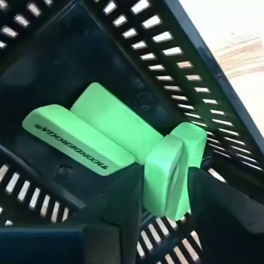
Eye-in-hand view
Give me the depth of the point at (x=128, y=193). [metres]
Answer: 0.077 metres
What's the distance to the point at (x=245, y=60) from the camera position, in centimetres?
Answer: 14.7 centimetres
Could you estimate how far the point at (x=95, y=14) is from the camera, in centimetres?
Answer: 11.5 centimetres
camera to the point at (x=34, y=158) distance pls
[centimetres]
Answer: 13.2 centimetres
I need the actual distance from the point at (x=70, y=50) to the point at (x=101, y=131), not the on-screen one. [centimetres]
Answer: 4.3 centimetres
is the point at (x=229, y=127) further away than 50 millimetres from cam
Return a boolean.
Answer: True
